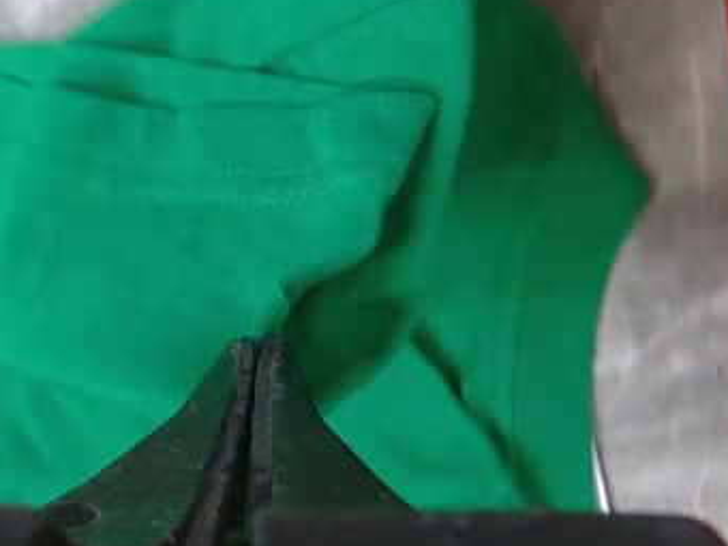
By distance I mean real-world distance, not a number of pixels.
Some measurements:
The segment joining the point at (78, 292) and the point at (410, 476) has a length of 103 millimetres.
In this image, the depth of the point at (410, 476) is roughly 234 millimetres.
The point at (654, 240) and the point at (544, 185) sit about 31 millimetres from each other.
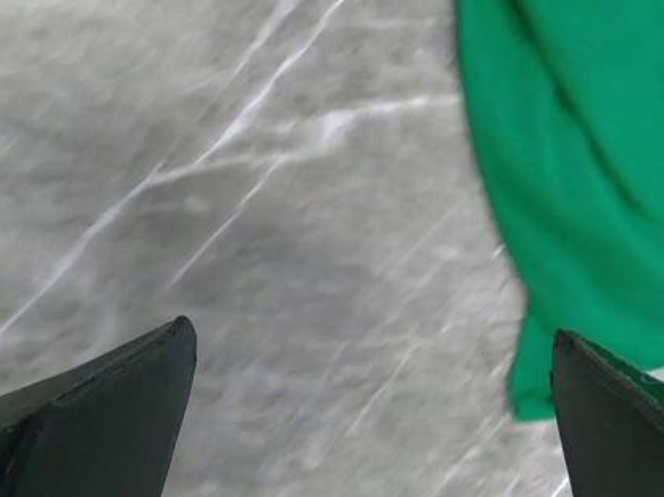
The segment joining the point at (176, 456) and the point at (110, 309) has a length of 64 millimetres.
In this image, the depth of the point at (422, 260) is roughly 258 millimetres.
The point at (219, 76) and the point at (18, 405) sit about 134 millimetres from each other.
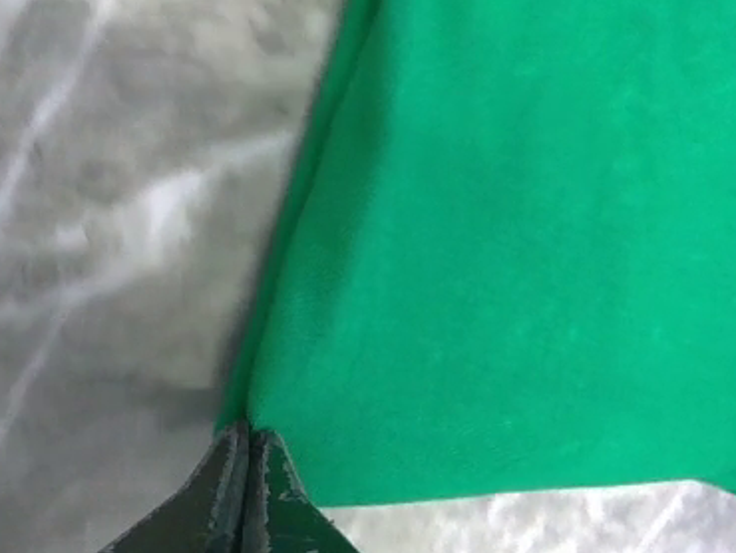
The segment joining the point at (416, 526) and the point at (142, 388) has a length of 103 millimetres.
In this image, the depth of the point at (647, 168) is roughly 216 millimetres.
The point at (647, 168) and the point at (257, 14) sit about 120 millimetres from each other.
